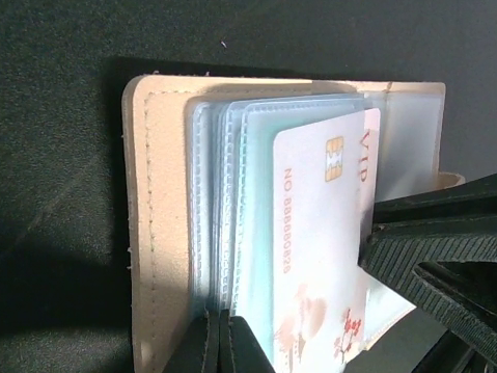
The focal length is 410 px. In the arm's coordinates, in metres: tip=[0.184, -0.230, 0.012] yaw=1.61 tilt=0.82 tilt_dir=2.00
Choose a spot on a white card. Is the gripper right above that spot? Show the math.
White card: pixel (320, 164)
Spot straight below the gripper: (197, 325)
Offset right in the picture ≈ 0.032 m
Offset up in the picture ≈ 0.040 m
Picture right, in the arm's axes = (cos(yaw), sin(yaw)) = (cos(1.61), sin(1.61)) = (-0.039, 0.999)
Picture up, in the arm's axes = (-sin(yaw), cos(yaw)) = (-0.999, -0.039)
Move = offset right × picture right + offset up × picture up = 0.032 × (-0.039, 0.999) + 0.040 × (-0.999, -0.039) = (-0.041, 0.030) m
New position = tip + move = (0.184, -0.230) + (-0.041, 0.030) = (0.143, -0.200) m
Distance to move = √((-0.041)² + 0.030²) = 0.051 m
Lined up (within 0.02 m)? 0.051 ≥ 0.02, so no
